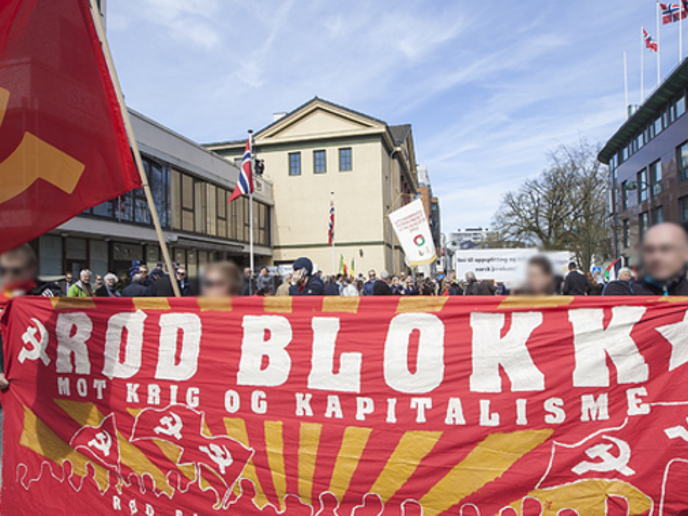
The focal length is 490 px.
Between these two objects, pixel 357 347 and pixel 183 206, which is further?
pixel 183 206

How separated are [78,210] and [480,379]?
9.34ft

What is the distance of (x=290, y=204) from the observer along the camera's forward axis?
35803 millimetres

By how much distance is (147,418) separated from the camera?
3.03 meters

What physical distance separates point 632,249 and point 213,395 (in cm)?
251

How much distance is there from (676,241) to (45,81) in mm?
3972

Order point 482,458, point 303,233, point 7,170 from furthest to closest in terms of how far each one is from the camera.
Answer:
1. point 303,233
2. point 7,170
3. point 482,458

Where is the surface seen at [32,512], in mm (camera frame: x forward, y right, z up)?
(3256, -2103, -1717)

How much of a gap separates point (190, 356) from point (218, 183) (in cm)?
2445

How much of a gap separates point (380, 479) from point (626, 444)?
4.09 ft

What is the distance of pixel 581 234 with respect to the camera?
7200 mm

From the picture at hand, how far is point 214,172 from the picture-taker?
85.2ft

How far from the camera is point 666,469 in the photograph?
2.36 m

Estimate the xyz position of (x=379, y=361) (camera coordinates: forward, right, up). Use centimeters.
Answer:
(274, 20, -58)

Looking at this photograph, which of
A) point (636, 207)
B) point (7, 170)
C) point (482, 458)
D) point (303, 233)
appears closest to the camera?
point (482, 458)

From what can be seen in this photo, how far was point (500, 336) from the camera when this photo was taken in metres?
2.65

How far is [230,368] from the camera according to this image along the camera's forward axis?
2.94 metres

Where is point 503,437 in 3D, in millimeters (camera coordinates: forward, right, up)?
(2526, 824, -932)

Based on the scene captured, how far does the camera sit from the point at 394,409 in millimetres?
2672

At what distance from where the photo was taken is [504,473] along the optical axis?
248cm

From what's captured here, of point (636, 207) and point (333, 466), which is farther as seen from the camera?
point (636, 207)

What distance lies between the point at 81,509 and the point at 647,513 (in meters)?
3.28
